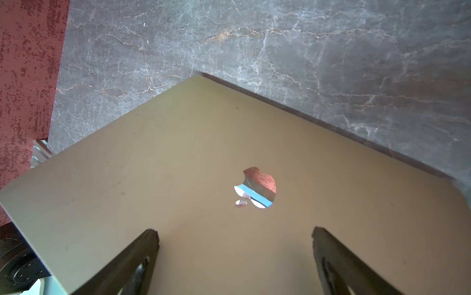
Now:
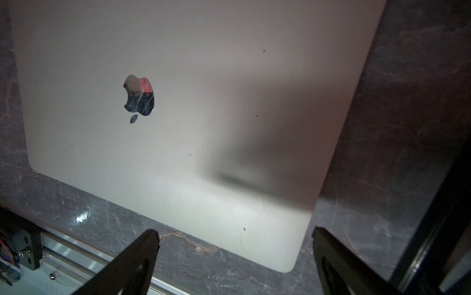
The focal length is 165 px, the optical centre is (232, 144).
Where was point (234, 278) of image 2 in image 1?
out of view
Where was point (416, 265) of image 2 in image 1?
out of view
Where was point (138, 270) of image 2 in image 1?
on the gripper
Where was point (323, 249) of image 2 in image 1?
on the gripper
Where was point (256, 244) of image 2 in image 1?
out of view
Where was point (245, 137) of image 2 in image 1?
hidden
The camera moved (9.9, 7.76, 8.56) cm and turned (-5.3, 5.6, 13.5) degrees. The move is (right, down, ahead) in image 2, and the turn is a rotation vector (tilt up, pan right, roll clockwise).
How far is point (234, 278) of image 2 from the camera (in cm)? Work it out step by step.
Same point in image 1: out of view, so can't triangulate
Depth ~ 16.9 cm
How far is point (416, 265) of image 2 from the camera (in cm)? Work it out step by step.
Same point in image 1: out of view, so can't triangulate
Depth ~ 11.9 cm
